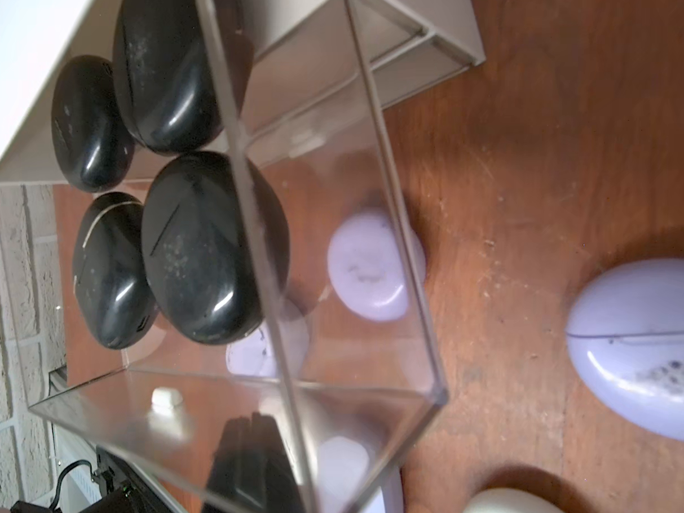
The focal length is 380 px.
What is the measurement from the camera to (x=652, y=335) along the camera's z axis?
0.14 metres

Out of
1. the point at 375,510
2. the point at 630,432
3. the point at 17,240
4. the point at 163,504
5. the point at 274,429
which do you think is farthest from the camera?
the point at 17,240

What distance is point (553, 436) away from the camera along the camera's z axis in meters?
0.17

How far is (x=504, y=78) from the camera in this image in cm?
16.0

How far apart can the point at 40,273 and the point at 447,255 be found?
0.61 m

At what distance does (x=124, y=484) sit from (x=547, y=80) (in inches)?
18.99

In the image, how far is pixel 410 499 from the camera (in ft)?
0.68

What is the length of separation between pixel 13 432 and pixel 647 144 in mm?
760

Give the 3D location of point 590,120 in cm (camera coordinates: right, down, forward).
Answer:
(8.1, -4.4, 15.0)

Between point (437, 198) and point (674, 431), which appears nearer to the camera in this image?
point (674, 431)

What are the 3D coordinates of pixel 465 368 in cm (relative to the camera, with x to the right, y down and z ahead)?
(5.0, 4.5, 18.5)

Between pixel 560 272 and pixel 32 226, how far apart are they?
25.37 inches

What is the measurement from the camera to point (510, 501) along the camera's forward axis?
17.2 cm

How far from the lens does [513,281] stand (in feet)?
0.56

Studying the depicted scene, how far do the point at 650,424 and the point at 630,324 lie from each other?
2.9cm

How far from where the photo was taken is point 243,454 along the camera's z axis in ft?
0.26

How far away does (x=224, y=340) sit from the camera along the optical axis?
93 mm

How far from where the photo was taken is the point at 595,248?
156 millimetres

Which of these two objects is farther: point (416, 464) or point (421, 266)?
point (416, 464)

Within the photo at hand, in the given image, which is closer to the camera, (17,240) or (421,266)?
(421,266)

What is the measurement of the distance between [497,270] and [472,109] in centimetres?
6.1

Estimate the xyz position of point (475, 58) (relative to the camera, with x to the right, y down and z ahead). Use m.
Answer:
(0.049, -0.071, 0.157)

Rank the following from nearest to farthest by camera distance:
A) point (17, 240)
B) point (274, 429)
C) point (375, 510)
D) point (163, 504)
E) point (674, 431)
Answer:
1. point (274, 429)
2. point (674, 431)
3. point (375, 510)
4. point (163, 504)
5. point (17, 240)
